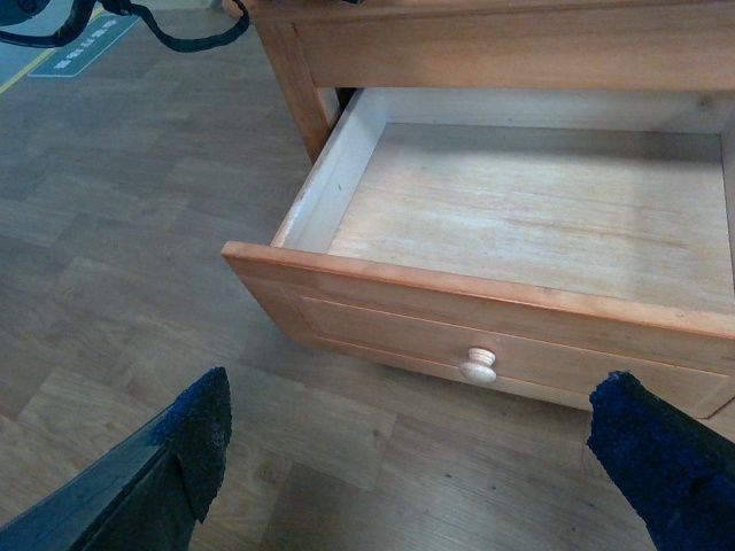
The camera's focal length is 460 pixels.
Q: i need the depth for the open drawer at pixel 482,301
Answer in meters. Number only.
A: 0.265
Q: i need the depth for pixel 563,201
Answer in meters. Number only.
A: 0.421
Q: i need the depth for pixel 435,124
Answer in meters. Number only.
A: 0.511
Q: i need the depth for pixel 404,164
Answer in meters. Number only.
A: 0.489
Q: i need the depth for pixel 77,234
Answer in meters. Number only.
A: 1.054
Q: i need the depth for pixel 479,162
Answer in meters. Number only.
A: 0.467
